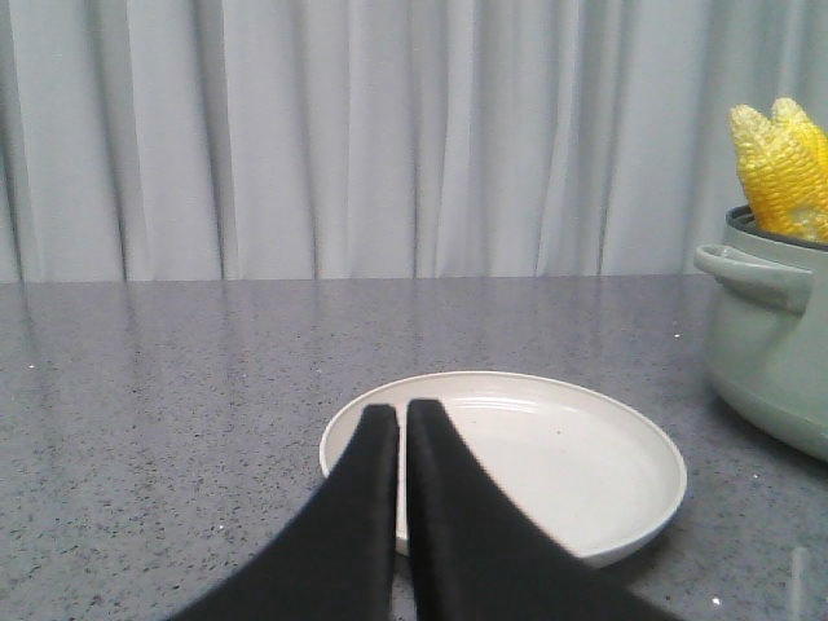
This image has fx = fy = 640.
Tell me the sideways distance I'd have to cover to line up with the white plate at pixel (588, 466). I need it in cm. Use signs: + is right.
11.2

Please estimate how far the white plate at pixel (588, 466) lies ahead of the gripper tips along its pointing axis. I need it in cm.
20.4

What's the distance from the claw tips to the corn at pixel (783, 177), in cm?
35.9

Say whether I should move up or down, in my camera's view, to point at the white plate at pixel (588, 466).
down

